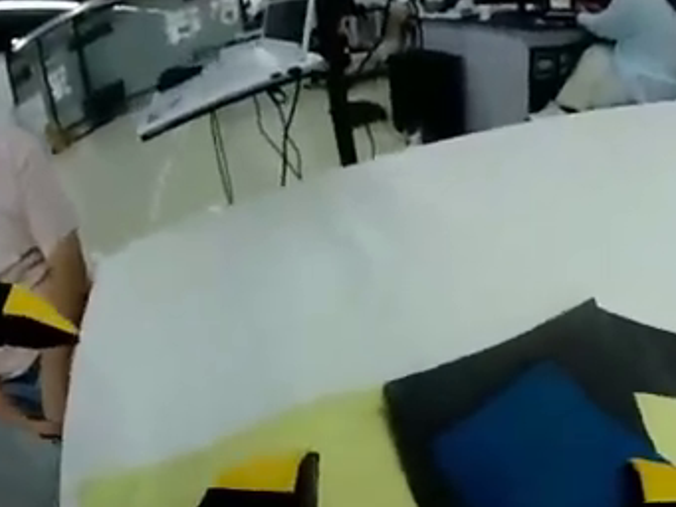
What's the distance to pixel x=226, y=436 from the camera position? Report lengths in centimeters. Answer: 24.3 centimeters
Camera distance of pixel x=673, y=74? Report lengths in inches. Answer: 51.7 inches
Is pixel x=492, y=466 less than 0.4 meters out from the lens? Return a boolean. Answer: true
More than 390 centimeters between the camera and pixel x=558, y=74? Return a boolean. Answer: false
